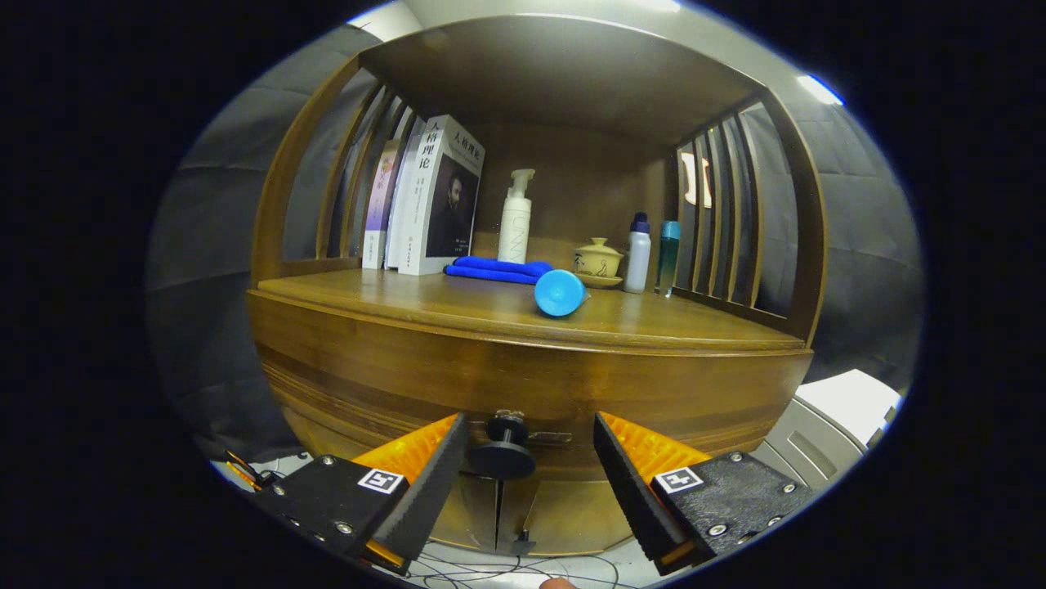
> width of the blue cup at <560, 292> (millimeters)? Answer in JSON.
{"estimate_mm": 33}
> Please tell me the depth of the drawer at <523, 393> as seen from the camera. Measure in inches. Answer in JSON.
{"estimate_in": 5.8}
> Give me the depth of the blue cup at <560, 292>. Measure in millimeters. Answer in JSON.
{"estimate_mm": 169}
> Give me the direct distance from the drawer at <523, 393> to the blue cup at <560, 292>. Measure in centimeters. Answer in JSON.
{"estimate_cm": 7.5}
